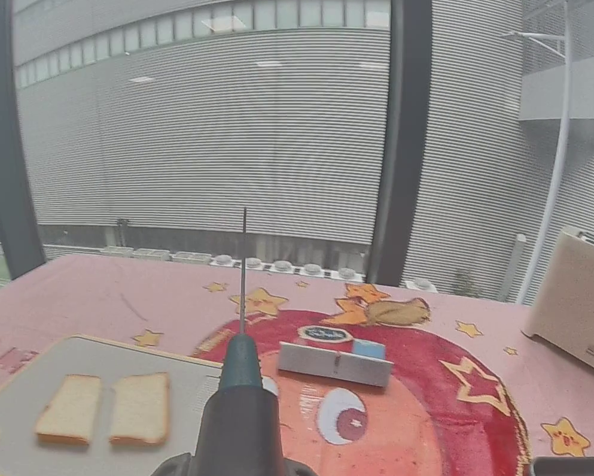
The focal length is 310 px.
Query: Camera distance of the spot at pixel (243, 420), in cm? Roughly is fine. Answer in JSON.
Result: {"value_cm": 7}
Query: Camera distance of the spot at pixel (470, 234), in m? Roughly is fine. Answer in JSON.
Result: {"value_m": 0.83}
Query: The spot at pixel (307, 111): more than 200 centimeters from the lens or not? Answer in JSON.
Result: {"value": false}
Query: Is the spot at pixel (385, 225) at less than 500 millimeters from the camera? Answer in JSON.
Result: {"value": false}
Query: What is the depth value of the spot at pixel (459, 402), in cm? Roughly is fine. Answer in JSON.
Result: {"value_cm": 28}
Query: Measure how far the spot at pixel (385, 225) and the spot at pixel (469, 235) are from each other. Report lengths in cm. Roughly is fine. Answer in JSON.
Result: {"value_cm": 26}
